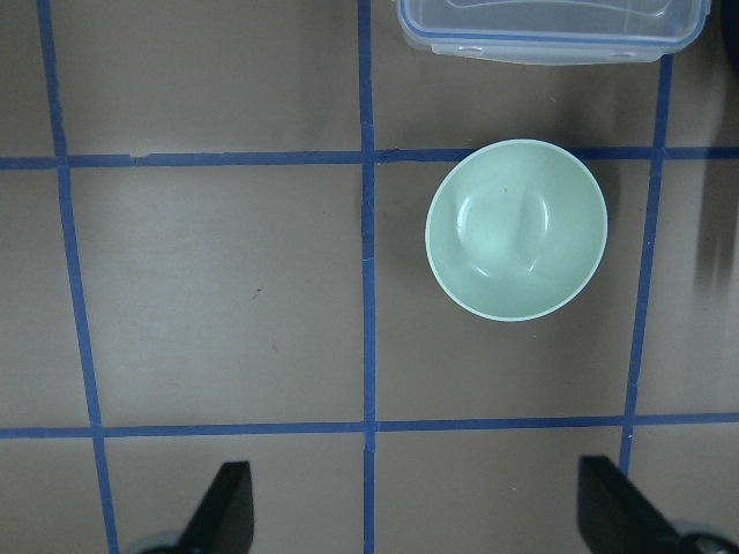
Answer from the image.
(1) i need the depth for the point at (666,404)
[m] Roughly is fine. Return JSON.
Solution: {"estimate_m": 0.49}
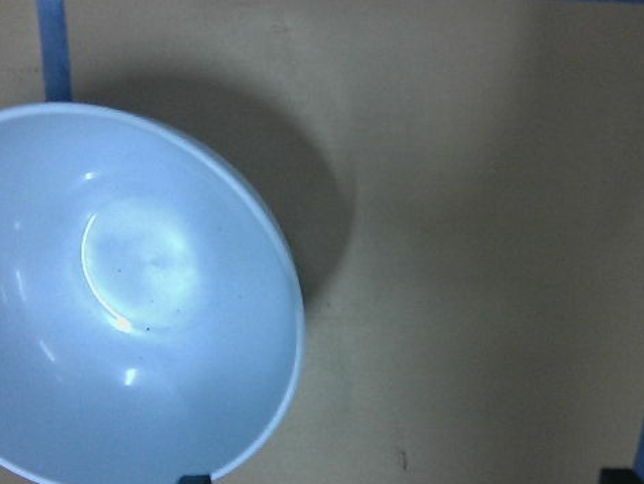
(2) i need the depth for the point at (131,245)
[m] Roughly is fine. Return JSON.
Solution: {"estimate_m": 0.26}
